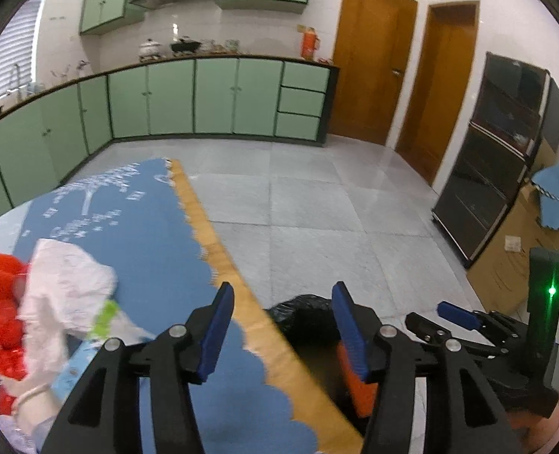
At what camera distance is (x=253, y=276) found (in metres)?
0.85

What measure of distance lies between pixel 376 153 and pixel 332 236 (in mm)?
1552

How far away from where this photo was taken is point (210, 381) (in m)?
0.14

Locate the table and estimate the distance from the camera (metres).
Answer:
[221,251], 0.267 metres

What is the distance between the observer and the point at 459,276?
94.7cm

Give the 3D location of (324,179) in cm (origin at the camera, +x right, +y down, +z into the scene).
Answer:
(30.4, -32.6, 152.9)

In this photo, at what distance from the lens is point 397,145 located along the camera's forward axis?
7.842 feet

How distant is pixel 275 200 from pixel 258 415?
1.17 m

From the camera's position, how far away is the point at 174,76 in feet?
4.94

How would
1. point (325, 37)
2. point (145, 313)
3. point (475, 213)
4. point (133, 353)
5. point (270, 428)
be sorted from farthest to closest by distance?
point (325, 37), point (475, 213), point (145, 313), point (270, 428), point (133, 353)

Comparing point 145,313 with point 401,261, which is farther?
point 401,261

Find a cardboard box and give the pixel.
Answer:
(516,263)

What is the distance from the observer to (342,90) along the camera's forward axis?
212.4 centimetres

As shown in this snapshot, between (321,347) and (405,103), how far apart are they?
2.69 metres

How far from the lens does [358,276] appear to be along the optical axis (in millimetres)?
906

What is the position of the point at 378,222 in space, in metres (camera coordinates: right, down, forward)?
(0.556, -0.026, 1.219)

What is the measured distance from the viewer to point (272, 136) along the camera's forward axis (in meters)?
1.94

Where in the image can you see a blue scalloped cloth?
(138, 226)

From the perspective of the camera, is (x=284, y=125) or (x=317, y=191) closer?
(x=317, y=191)

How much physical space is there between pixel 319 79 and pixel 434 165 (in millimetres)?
1430
